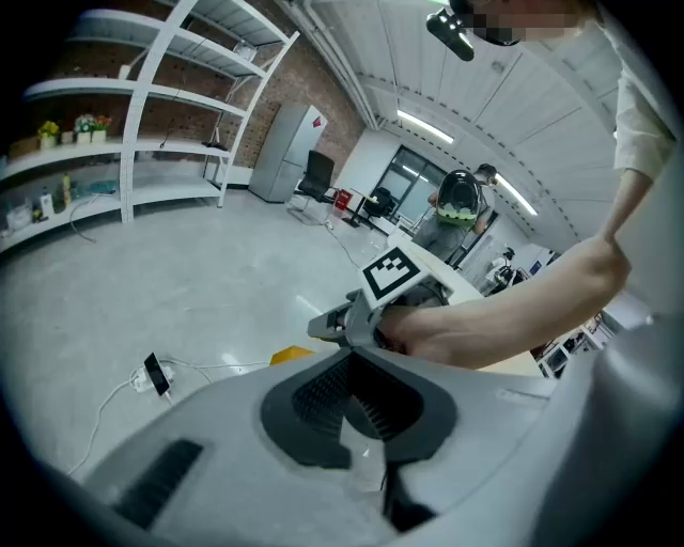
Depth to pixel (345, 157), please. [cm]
432.0 centimeters, roughly.
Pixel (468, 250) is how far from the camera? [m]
Maybe 4.317 meters.
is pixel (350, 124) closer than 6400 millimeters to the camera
yep
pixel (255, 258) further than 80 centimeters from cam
yep
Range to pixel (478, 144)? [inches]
I'd say 86.7 inches.
